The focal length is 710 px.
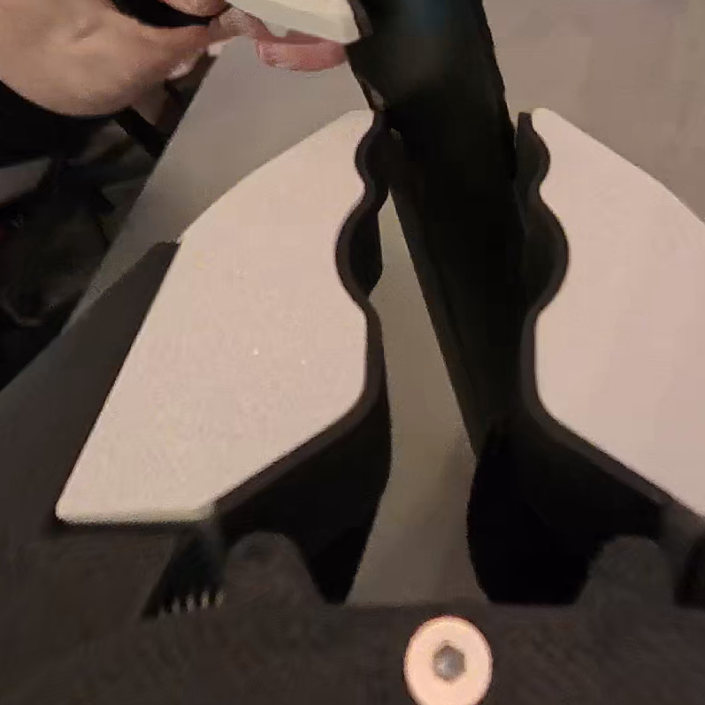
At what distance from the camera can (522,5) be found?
1.120ft

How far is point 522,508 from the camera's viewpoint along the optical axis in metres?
0.201

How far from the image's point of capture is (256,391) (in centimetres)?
7.9

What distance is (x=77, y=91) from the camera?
30.3 cm

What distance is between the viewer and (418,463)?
237 mm

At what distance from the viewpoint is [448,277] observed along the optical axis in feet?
0.463
